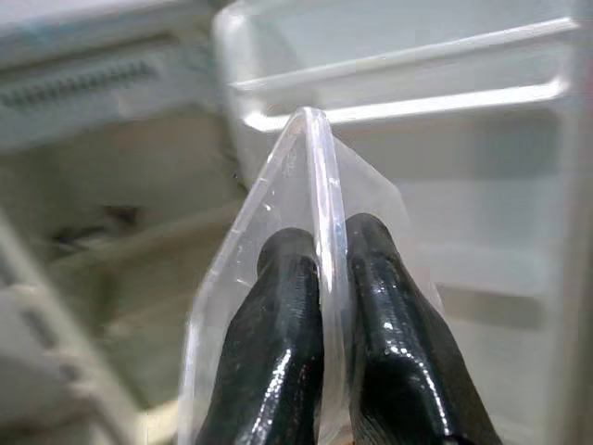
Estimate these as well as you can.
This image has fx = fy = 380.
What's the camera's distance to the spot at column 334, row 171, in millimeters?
96 mm

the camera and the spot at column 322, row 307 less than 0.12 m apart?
Yes

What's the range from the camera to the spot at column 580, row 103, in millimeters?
289 mm

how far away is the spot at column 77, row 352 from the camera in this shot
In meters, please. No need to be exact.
0.67 m

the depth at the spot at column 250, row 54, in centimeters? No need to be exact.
43 cm

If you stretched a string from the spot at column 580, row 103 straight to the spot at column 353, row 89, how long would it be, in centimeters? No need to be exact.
20 cm

